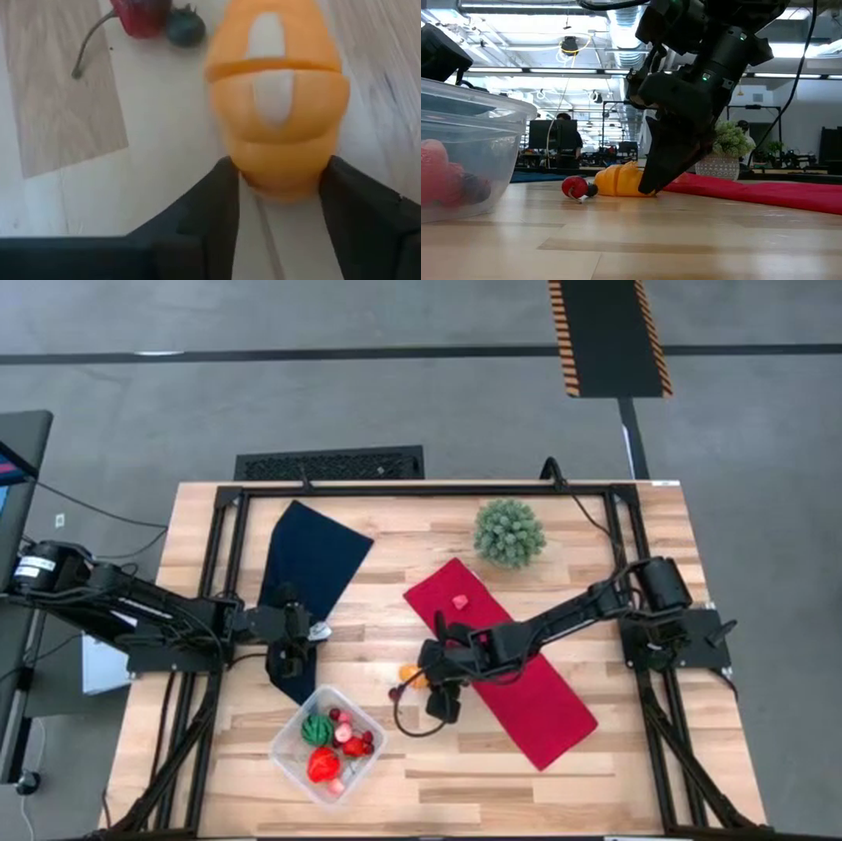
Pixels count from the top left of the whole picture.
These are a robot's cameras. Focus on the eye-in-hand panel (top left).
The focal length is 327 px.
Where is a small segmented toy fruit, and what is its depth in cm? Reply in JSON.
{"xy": [277, 92], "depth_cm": 8.0}
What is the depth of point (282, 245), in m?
0.101
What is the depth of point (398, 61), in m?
0.103
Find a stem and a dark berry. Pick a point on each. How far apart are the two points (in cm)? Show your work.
Stem: pixel (99, 26), depth ~ 12.2 cm
Dark berry: pixel (185, 28), depth ~ 10.9 cm
Gap across the image ~ 3.5 cm
Depth gap = 12.2 - 10.9 = 1.3 cm
Total distance = sqrt(gap across the image**2 + depth gap**2) = sqrt(3.5**2 + 1.3**2) = 3.7 cm
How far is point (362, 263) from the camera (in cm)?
7.4
